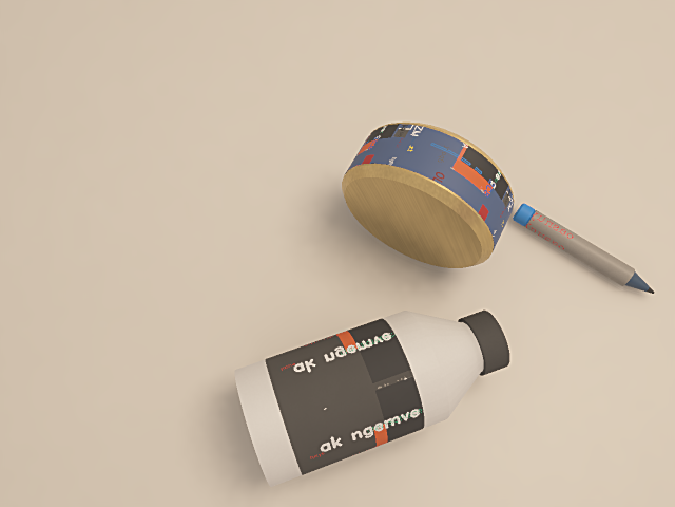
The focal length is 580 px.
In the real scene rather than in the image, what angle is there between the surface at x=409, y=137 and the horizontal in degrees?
24 degrees
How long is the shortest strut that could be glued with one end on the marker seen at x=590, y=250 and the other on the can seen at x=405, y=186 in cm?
3 centimetres
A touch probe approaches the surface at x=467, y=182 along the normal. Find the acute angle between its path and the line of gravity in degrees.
22 degrees
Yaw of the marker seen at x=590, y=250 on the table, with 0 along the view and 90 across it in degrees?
59 degrees
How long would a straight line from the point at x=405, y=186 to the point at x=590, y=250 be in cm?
13 centimetres
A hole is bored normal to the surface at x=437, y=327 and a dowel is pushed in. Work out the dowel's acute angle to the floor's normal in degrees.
42 degrees
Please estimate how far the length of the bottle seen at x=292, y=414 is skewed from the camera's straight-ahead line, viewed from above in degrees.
66 degrees
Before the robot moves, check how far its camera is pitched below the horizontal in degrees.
69 degrees
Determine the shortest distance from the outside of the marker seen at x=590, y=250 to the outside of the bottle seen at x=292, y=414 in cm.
7 centimetres
